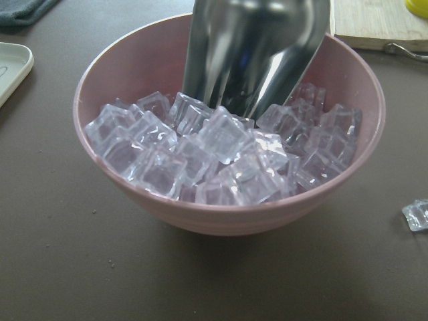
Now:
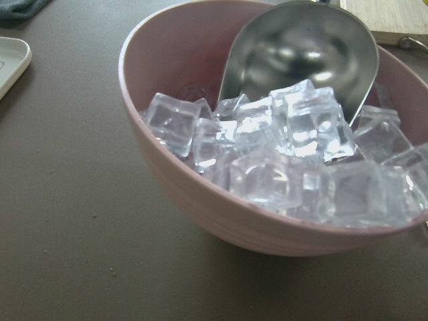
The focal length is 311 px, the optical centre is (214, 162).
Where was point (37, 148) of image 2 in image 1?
[40, 148]
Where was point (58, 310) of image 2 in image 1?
[60, 299]
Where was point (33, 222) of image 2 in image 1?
[36, 218]
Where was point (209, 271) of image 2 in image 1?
[202, 262]
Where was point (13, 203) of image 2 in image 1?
[17, 200]
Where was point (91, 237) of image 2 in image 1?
[91, 232]
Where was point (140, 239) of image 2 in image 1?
[137, 233]
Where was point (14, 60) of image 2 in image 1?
[17, 65]
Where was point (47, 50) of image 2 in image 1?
[48, 55]
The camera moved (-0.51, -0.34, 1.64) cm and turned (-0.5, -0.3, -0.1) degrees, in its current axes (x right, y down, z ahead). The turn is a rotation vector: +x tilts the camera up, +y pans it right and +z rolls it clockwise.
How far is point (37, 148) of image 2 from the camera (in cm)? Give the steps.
Same point in image 1: (40, 148)
Lens distortion: small
With the camera's turn undone = (40, 148) rotated by (0.5, 0.3, 0.1) degrees = (42, 145)
Disparity in x = 42 - 37 = 5 px, too small to triangulate
Depth by eye ≈ 29.2 cm
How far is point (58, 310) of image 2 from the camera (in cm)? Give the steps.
Same point in image 1: (60, 299)
Lens distortion: small
With the camera's turn undone = (60, 299) rotated by (0.5, 0.3, 0.1) degrees = (62, 295)
Disparity in y = 295 - 310 = -15 px
Pixels from centre = 295 - 162 = 133 px
Depth = (focal length * move down - pixels from centre * move ahead) / disparity = (311 * (-0.34) - 133 * 1.64) / (-15) = (-105.74 - 218.12) / (-15) = -323.86 / (-15) = 21.6 cm
